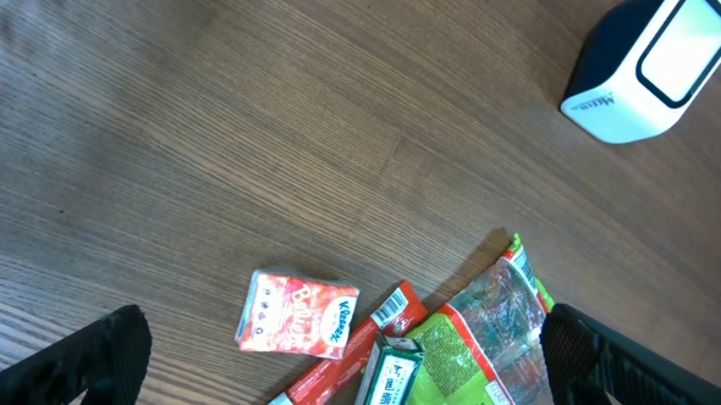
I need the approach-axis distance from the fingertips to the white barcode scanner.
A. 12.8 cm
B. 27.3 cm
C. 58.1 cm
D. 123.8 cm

B.

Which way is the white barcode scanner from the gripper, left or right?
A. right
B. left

A.

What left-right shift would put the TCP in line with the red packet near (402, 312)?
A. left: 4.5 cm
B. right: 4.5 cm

B.

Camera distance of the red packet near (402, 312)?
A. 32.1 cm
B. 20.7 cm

A.

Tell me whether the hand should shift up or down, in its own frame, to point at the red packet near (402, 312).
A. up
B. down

B.

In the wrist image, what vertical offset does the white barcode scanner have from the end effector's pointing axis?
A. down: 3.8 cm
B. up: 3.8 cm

B.

